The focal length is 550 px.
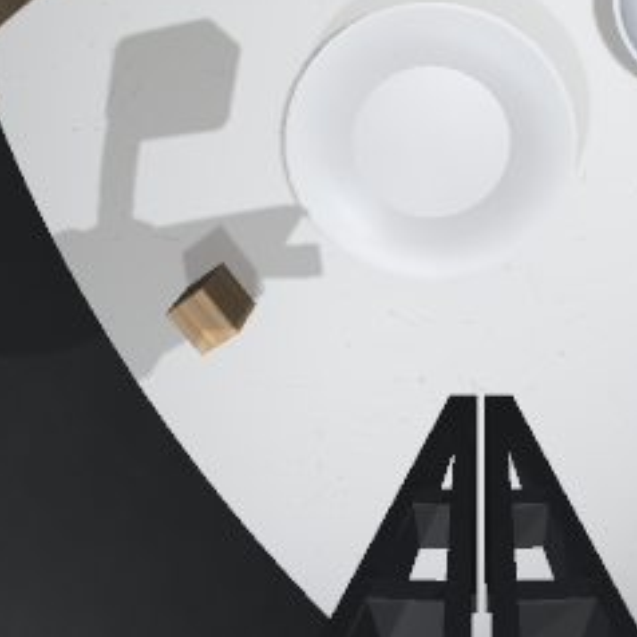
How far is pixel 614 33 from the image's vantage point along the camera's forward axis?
217 millimetres

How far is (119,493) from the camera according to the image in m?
0.662

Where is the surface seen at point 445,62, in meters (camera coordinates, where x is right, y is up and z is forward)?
(0.056, 0.125, 0.245)

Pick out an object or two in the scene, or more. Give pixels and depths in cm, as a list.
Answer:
- block (212, 309): 31.9 cm
- plate (432, 143): 26.9 cm

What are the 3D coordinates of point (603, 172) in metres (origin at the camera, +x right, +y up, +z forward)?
(0.146, 0.079, 0.255)

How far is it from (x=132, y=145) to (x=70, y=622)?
0.507 m

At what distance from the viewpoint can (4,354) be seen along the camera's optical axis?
1.832 ft

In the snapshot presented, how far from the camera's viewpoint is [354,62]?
0.818ft

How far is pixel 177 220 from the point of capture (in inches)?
13.15

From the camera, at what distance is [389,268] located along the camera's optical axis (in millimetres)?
297

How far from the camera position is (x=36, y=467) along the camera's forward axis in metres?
0.559

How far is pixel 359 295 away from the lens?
0.331 meters
